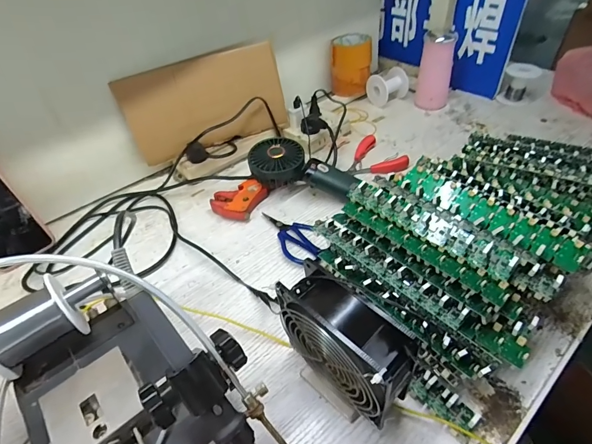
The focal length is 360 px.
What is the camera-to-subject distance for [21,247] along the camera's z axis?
52.5 cm

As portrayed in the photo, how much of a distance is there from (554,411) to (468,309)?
69.0cm

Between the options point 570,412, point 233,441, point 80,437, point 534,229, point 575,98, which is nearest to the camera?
point 233,441

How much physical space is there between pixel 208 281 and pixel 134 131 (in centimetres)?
28.6

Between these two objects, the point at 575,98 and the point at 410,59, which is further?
the point at 410,59

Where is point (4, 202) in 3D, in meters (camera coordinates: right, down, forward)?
(-0.400, -0.027, 0.506)

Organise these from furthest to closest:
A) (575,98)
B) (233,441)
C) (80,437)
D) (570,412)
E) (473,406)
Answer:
(570,412)
(575,98)
(473,406)
(80,437)
(233,441)

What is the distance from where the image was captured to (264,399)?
0.363 meters

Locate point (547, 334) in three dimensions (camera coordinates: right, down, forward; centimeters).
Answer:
(27.0, 12.1, 37.3)

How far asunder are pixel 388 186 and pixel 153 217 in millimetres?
368

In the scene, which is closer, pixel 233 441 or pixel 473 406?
pixel 233 441

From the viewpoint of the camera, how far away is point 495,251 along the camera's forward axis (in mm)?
352

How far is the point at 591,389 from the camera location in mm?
722

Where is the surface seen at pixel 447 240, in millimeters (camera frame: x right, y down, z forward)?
(159, 19, 369)

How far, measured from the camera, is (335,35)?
736 mm

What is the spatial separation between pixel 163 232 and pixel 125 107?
0.662ft

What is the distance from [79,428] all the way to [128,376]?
0.044m

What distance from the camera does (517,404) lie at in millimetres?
329

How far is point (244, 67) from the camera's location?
60.2 centimetres

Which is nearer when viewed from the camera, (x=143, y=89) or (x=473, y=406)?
(x=473, y=406)

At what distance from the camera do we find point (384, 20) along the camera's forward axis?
0.817 m

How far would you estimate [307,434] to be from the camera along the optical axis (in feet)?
1.094

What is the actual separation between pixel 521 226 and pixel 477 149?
0.197 metres
